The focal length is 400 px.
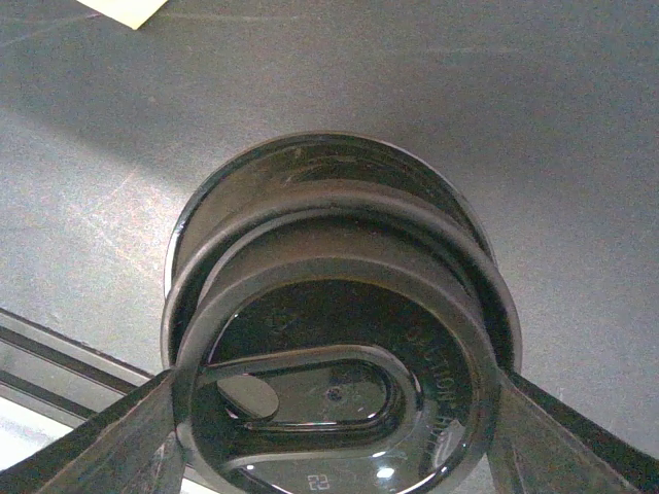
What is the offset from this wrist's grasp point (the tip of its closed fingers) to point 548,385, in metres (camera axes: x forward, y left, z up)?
(0.108, -0.111, -0.037)

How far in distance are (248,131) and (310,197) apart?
0.120 m

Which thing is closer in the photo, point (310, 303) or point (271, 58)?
point (310, 303)

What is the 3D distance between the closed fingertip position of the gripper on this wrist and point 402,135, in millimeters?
125

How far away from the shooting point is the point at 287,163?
0.334ft

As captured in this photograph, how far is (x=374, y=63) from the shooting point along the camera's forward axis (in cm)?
17.6

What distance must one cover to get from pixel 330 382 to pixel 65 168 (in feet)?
0.634

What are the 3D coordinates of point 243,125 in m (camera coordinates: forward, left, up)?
(0.190, 0.039, 0.058)

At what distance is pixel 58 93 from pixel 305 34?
12.6 cm

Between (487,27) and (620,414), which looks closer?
(487,27)

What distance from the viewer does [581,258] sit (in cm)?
18.6

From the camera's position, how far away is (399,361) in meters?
0.083

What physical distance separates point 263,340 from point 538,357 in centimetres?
17.1

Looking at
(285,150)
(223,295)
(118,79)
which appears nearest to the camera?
(223,295)

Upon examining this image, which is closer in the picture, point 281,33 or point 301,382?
point 301,382

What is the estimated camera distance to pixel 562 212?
0.182 meters

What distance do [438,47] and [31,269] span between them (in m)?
0.241

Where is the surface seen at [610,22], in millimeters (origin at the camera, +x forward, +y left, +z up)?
(161, -115, 91)

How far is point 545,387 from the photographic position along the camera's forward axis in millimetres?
204

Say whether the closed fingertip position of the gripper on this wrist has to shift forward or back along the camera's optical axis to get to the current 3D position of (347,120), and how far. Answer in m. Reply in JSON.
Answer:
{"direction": "forward", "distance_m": 0.088}

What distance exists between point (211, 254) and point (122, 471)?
4.4 cm

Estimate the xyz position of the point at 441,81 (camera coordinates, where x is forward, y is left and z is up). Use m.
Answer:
(0.175, -0.050, 0.073)

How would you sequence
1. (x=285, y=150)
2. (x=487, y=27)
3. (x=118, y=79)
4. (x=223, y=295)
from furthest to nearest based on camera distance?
(x=118, y=79)
(x=487, y=27)
(x=285, y=150)
(x=223, y=295)

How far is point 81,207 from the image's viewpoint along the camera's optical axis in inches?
8.31

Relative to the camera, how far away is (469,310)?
78mm

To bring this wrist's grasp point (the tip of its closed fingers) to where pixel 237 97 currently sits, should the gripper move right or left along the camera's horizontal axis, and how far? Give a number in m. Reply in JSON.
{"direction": "left", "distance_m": 0.044}

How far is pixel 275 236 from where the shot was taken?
8.5cm
